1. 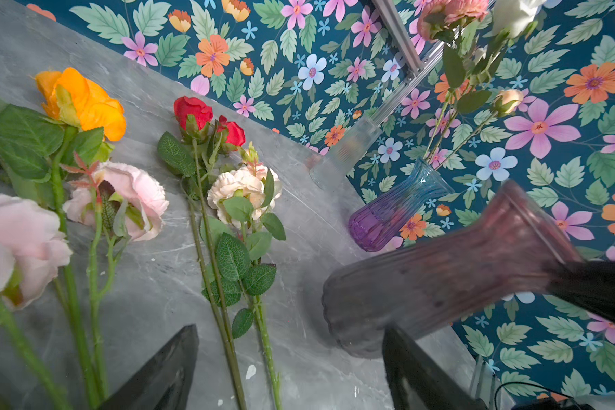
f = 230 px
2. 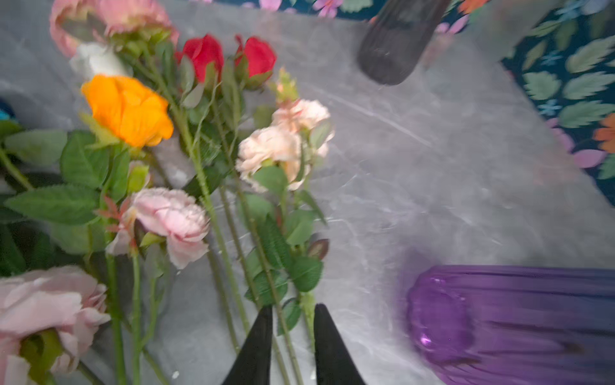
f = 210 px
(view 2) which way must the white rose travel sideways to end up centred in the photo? right
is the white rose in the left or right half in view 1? right
